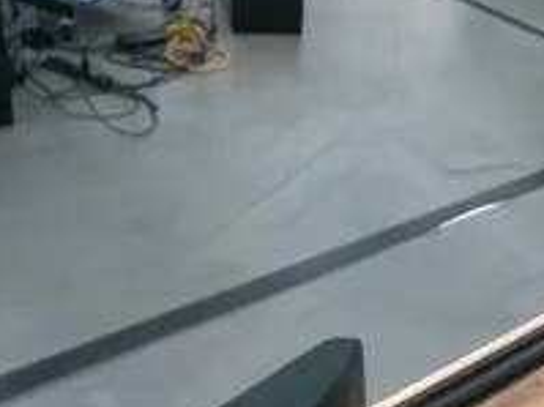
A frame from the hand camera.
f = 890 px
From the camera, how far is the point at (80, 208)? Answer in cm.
254.2

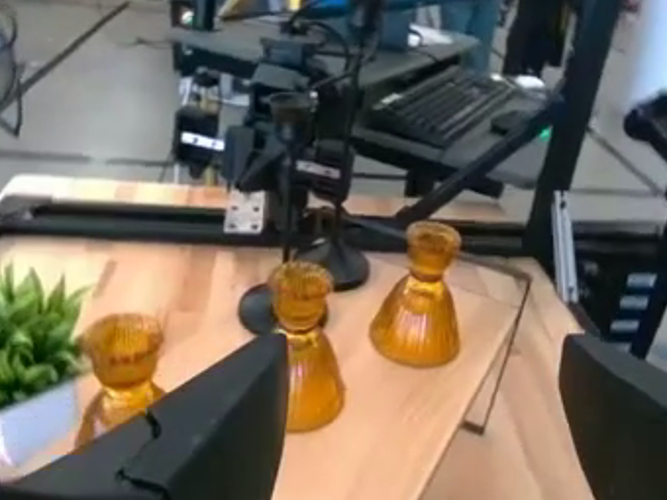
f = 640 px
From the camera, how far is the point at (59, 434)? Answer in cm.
54.2

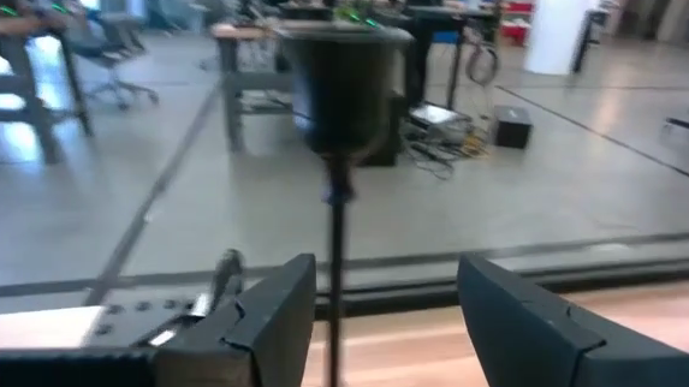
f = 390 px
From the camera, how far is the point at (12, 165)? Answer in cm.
281.5

